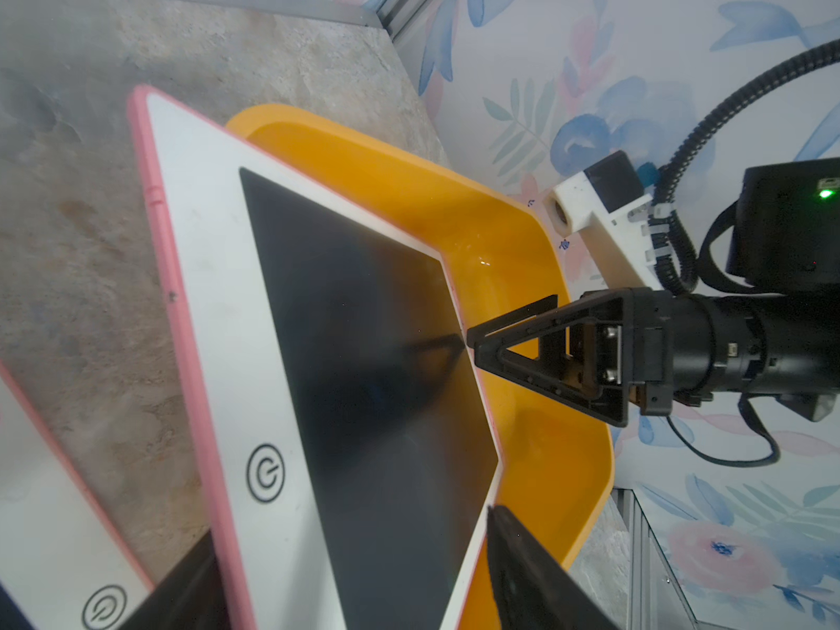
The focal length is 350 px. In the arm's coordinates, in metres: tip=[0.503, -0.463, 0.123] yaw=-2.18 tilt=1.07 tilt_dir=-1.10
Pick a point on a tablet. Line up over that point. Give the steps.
Tablet: pixel (343, 431)
Going straight down, the gripper lands at: (352, 518)
Error right in the picture ≈ -0.002 m
Error up in the picture ≈ 0.022 m
Picture right, in the arm's axes = (cos(yaw), sin(yaw)) = (cos(-2.18), sin(-2.18)) = (-0.572, -0.820)
Picture up, in the arm's axes = (-sin(yaw), cos(yaw)) = (0.820, -0.572)
Move = error right × picture right + error up × picture up = -0.002 × (-0.572, -0.820) + 0.022 × (0.820, -0.572) = (0.019, -0.011) m
Goal = tip + move = (0.503, -0.463) + (0.019, -0.011) = (0.522, -0.474) m
Distance to move = √(0.019² + (-0.011)²) = 0.022 m
Lined up to begin with (within 0.02 m)? 0.022 ≥ 0.02, so no
